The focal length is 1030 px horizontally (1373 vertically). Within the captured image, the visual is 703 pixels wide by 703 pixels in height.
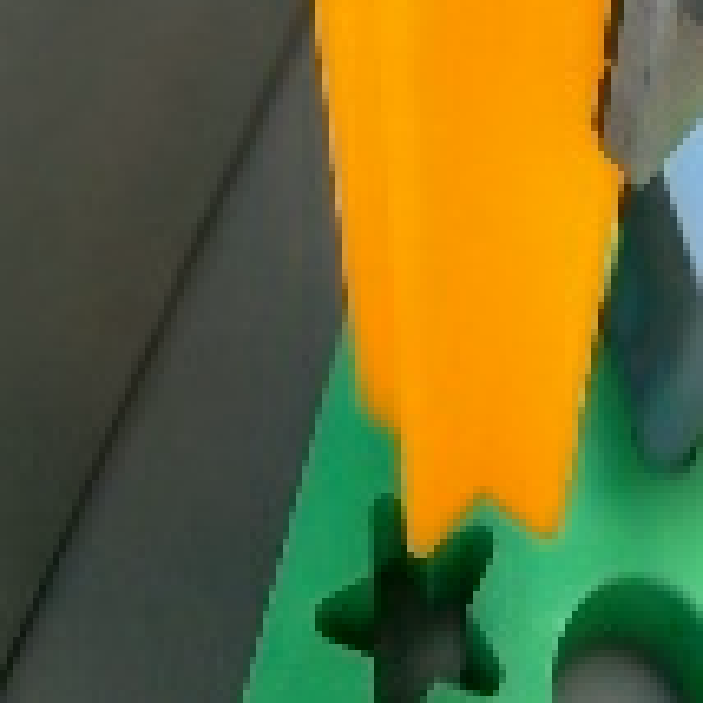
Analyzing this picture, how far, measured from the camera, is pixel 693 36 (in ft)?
0.36

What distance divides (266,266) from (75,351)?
79mm

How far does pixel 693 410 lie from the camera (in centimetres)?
29.0

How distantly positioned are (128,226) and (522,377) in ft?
0.78

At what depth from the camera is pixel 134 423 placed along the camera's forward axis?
1.314 feet

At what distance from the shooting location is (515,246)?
169 millimetres

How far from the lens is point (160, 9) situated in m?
0.41

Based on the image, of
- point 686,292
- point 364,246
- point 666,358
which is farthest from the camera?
point 666,358

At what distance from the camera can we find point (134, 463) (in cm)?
39.6

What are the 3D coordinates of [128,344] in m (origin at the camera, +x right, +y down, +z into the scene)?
(-0.083, -0.003, 0.399)

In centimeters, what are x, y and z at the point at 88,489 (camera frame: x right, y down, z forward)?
(-9.5, 3.6, 39.3)

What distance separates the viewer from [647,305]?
28.5 centimetres

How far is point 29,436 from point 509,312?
23.8 centimetres

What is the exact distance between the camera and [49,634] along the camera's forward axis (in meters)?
0.38

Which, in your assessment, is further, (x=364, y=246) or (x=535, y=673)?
(x=535, y=673)

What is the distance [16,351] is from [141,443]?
2.10 inches

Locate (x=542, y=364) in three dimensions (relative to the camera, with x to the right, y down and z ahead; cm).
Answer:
(3.5, 0.2, 18.9)

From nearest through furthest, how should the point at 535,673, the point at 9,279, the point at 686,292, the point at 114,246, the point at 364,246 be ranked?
1. the point at 364,246
2. the point at 686,292
3. the point at 535,673
4. the point at 9,279
5. the point at 114,246

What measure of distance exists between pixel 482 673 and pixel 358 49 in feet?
0.67

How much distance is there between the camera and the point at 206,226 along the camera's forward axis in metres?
0.43

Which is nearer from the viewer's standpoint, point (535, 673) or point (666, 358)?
point (666, 358)

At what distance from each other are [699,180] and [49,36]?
24.4cm
